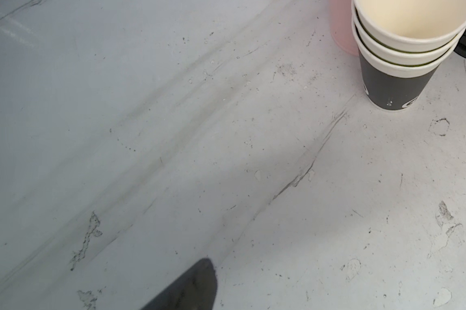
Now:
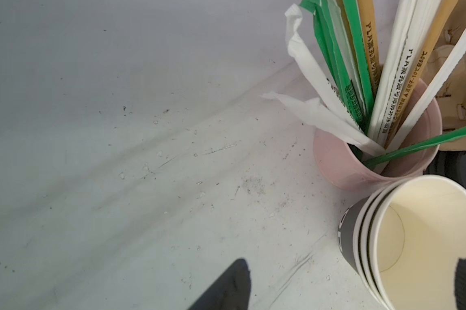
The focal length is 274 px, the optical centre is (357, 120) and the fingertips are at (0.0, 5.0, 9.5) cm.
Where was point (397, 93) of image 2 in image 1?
out of view
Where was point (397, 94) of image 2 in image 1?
out of view
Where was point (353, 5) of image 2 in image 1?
out of view
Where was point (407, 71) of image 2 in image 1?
out of view
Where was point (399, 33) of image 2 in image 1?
out of view
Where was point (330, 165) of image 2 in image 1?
[345, 32]
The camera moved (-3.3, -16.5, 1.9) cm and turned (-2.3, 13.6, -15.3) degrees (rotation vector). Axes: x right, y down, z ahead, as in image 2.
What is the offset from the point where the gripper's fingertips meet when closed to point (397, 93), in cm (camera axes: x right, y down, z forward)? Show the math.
In image 1: out of view, so can't triangulate
Estimated depth: about 23.3 cm
Right of the camera: about 3.3 cm
Down from the camera: about -2.1 cm
From the fingertips = (right, down, depth) - fingertips = (3.3, -2.1, 23.3) - (0.0, 5.0, 9.5) = (3.3, -7.1, 13.8) cm
Would closing now pinch that exact spot? no
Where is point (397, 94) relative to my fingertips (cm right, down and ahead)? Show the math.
In image 1: out of view, so can't triangulate
Estimated depth: about 23.4 cm
Right of the camera: about 3.4 cm
Down from the camera: about -2.0 cm
From the fingertips = (right, down, depth) - fingertips = (3.4, -2.0, 23.4) - (0.0, 5.0, 9.5) = (3.4, -7.0, 13.9) cm
Would closing now pinch that exact spot? no
